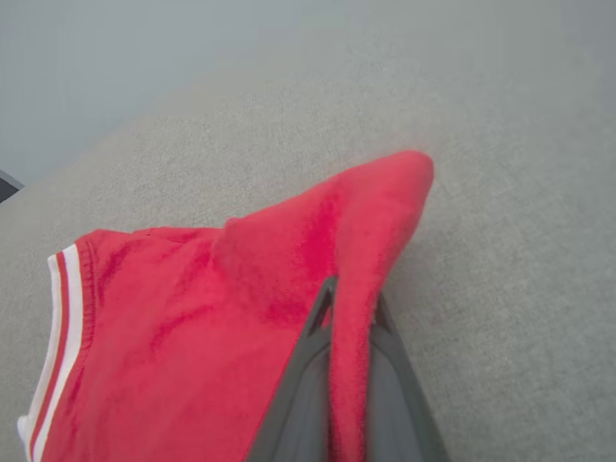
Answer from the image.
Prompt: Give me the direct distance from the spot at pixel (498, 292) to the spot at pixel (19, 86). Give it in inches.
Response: My estimate is 36.8 in.

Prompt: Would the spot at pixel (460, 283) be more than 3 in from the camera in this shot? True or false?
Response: True.

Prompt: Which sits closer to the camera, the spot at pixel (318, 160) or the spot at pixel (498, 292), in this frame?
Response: Going with the spot at pixel (498, 292).

